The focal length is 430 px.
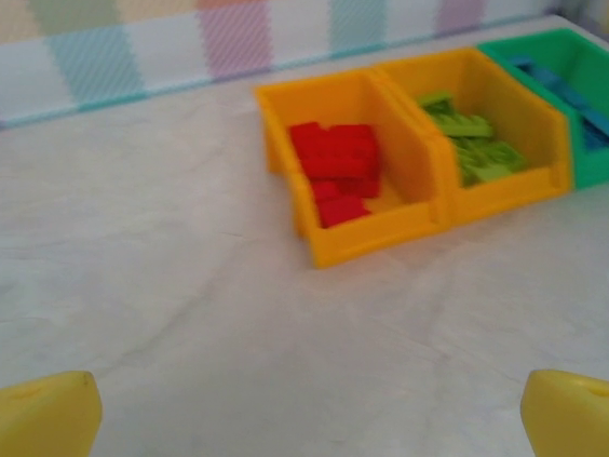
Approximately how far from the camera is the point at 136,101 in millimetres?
555

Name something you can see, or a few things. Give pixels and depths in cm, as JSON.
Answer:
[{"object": "end orange bin", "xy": [366, 238], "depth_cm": 33.0}, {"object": "table", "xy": [184, 296], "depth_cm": 34.0}]

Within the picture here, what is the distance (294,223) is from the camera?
1.224 ft

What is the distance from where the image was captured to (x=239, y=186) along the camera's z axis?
1.387 ft

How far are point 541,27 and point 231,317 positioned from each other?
65.3cm

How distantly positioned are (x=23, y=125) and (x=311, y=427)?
474 millimetres

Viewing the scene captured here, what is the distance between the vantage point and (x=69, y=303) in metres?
0.338

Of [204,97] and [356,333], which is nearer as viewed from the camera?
[356,333]

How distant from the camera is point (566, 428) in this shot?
78 mm

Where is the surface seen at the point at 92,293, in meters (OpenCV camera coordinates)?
(-0.173, 0.053, 0.344)

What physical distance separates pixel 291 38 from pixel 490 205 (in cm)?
37.3

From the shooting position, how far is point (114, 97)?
54.9 cm

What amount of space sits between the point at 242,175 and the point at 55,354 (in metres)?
0.226

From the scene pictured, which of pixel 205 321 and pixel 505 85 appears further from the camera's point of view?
pixel 505 85

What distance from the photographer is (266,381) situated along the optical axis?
0.964ft

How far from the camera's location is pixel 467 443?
265 millimetres

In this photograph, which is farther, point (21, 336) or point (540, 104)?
point (540, 104)

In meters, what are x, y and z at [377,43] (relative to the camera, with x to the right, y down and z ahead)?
(0.109, -0.275, 0.632)
